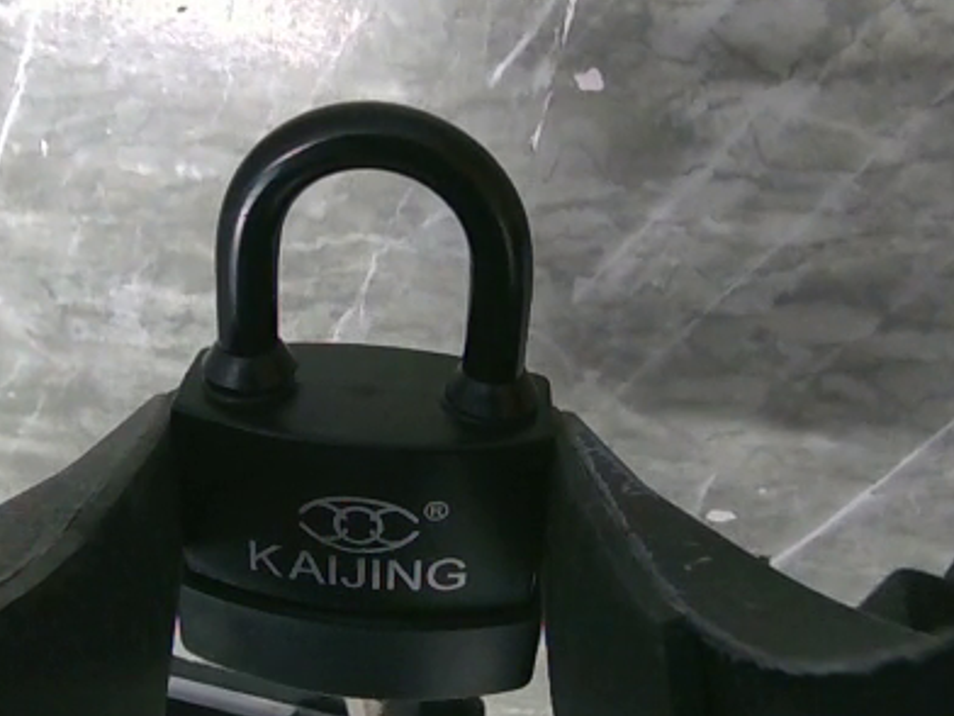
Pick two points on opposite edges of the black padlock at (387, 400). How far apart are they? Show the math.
Physical span ~ 5.3 cm
Opposite edges: (176, 400), (551, 400)
Apparent span = 551 - 176 = 375 px
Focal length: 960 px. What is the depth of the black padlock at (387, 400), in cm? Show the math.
Distance = focal length * physical span / apparent span = 960 * 5.3 / 375 = 13.6 cm
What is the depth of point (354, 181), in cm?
24.5
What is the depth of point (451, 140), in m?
0.116
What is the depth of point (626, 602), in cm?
8.8
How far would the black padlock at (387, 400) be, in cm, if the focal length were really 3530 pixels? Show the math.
Distance = focal length * physical span / apparent span = 3530 * 5.3 / 375 = 49.9 cm
